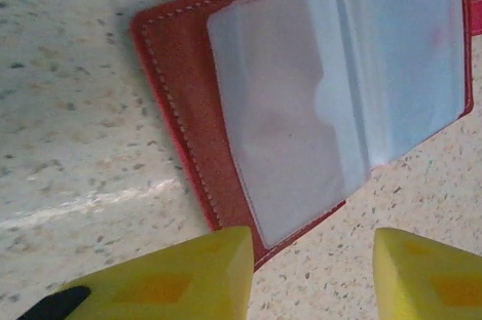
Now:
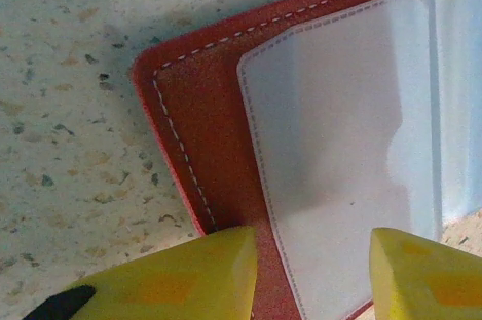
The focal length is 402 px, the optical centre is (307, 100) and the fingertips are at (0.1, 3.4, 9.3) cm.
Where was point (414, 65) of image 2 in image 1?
[329, 33]
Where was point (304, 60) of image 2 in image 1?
[247, 26]
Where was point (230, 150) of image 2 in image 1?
[200, 87]
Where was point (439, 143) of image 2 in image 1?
[358, 95]
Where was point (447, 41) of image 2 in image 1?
[356, 18]
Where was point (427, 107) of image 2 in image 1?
[343, 66]
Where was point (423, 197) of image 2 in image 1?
[349, 138]
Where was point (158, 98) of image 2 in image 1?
[147, 48]
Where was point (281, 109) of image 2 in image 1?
[232, 60]
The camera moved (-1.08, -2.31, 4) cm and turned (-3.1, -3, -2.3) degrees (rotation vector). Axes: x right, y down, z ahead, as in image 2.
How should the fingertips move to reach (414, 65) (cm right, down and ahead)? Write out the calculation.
Match in image 1: (329, 33)
Lens distortion: small
Without the rotation = (329, 33) rotated by (3.1, 3, 2.3) degrees = (354, 11)
Disparity in x = 354 - 414 = -60 px
Pixels from centre = 354 - 307 = 47 px
Depth = (focal length × move right - pixels from centre × move ahead) / disparity = (402 × (-1.08) - 47 × 4) / (-60) = (-434.16 - 188) / (-60) = -622.16 / (-60) = 10.4 cm
Right of the camera = (x - centre x) × depth / focal length = (414 - 307) × 10.4 / 402 = 2.8 cm
Down from the camera = (y - centre y) × depth / focal length = (65 - 100) × 10.4 / 402 = -0.9 cm
Offset = (right, down, depth) - fingertips = (2.8, -0.9, 10.4) - (0.1, 3.4, 9.3) = (2.7, -4.3, 1.1) cm
Between the fingers? no
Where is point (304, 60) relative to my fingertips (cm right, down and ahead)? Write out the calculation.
Match in image 1: (247, 26)
Lens distortion: small
Without the rotation = (247, 26) rotated by (3.1, 3, 2.3) degrees = (271, 2)
Disparity in y = 2 - 60 = -58 px
Pixels from centre = 2 - 100 = -98 px
Depth = (focal length × move down - pixels from centre × move ahead) / disparity = (402 × (-2.31) - (-98) × 4) / (-58) = (-928.62 - (-392)) / (-58) = -536.62 / (-58) = 9.3 cm
Right of the camera = (x - centre x) × depth / focal length = (304 - 307) × 9.3 / 402 = -0.1 cm
Down from the camera = (y - centre y) × depth / focal length = (60 - 100) × 9.3 / 402 = -0.9 cm
Offset = (right, down, depth) - fingertips = (-0.1, -0.9, 9.3) - (0.1, 3.4, 9.3) = (-0.2, -4.3, 0.0) cm
Between the fingers? no
